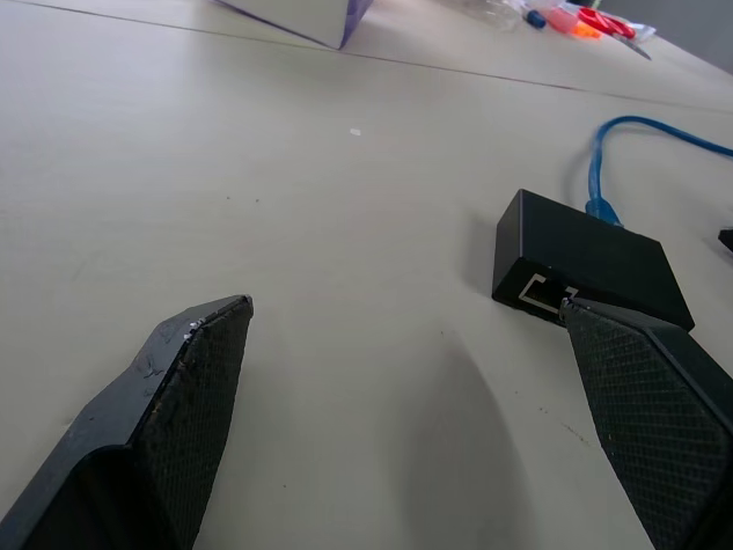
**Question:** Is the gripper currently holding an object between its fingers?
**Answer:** No, the space between the gripper's fingers is empty.

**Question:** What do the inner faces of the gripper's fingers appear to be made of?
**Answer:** They appear to be made of a black, textured rubber-like material.

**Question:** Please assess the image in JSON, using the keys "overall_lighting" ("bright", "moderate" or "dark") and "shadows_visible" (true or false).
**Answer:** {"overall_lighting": "moderate", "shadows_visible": true}

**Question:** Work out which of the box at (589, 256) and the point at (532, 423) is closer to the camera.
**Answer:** point at (532, 423)

